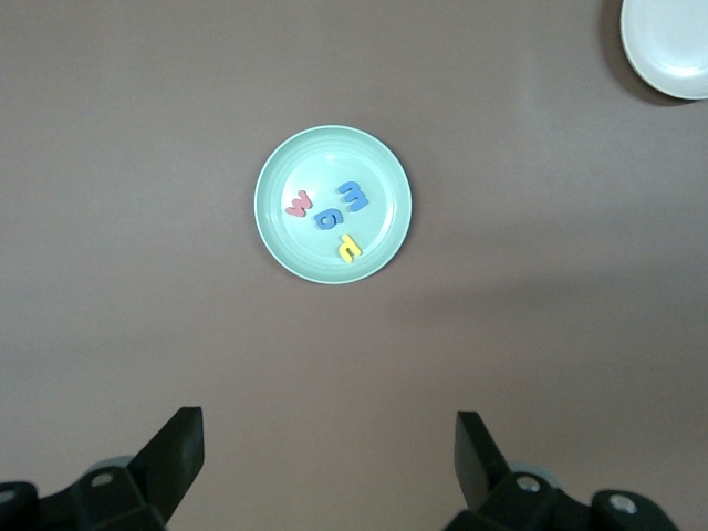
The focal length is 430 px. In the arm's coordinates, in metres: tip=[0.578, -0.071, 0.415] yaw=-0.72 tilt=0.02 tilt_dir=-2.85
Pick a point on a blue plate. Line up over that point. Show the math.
Blue plate: pixel (333, 190)
Where the gripper would land: (354, 282)
Gap right in the picture ≈ -0.024 m
Gap up in the picture ≈ 0.123 m
Picture right, in the arm's axes = (cos(yaw), sin(yaw)) = (cos(-0.72), sin(-0.72)) = (0.752, -0.659)
Picture up, in the arm's axes = (-sin(yaw), cos(yaw)) = (0.659, 0.752)
Move = gap right · picture right + gap up · picture up = -0.024 · (0.752, -0.659) + 0.123 · (0.659, 0.752) = (0.063, 0.108) m
Target = tip + move = (0.578, -0.071) + (0.063, 0.108) = (0.641, 0.037) m
Distance to move = √(0.063² + 0.108²) = 0.125 m
Lined up already (within 0.02 m)? 0.125 ≥ 0.02, so no
